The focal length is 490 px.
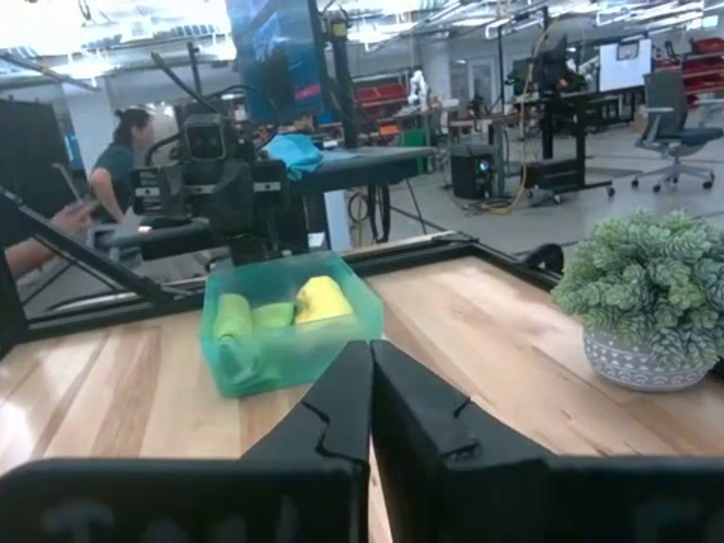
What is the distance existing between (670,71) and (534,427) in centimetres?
509.7

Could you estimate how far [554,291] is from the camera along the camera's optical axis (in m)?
0.429

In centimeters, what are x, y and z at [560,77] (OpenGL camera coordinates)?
(180.4, 177.8, -466.4)

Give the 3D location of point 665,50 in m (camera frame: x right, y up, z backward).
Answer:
(2.962, 2.168, -5.071)

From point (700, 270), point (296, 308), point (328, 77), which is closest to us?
point (700, 270)

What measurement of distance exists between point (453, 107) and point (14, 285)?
15.448 ft

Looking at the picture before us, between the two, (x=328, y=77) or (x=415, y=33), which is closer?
(x=328, y=77)

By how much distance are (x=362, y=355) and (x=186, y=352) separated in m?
0.523

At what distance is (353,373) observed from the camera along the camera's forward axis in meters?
0.086

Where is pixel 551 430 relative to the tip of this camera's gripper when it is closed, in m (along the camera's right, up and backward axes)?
(0.140, -0.100, -0.269)

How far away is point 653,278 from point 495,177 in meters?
4.438

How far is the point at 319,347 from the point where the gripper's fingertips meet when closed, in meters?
0.373

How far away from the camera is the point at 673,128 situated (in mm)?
4507

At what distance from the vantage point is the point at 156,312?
71.1 centimetres

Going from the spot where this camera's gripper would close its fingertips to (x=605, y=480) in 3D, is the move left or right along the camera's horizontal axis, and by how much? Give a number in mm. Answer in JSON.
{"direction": "right", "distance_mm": 17}

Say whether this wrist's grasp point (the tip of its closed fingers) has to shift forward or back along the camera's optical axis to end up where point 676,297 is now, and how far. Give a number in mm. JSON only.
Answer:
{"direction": "forward", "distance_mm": 252}

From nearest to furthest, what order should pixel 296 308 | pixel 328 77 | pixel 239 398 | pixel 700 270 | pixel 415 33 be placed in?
1. pixel 700 270
2. pixel 239 398
3. pixel 296 308
4. pixel 328 77
5. pixel 415 33

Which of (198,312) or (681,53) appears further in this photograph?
(681,53)

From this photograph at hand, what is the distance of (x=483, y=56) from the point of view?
16.034 feet

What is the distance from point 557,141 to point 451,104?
109.8 cm

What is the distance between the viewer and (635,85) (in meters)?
5.064

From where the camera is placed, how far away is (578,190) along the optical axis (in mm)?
4739

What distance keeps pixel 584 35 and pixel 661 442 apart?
5.441 m

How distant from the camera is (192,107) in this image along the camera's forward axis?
23.34 inches

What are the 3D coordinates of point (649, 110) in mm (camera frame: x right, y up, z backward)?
(2539, 1429, -4586)

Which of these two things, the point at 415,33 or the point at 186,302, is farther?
the point at 415,33

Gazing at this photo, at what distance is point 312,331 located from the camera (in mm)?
469
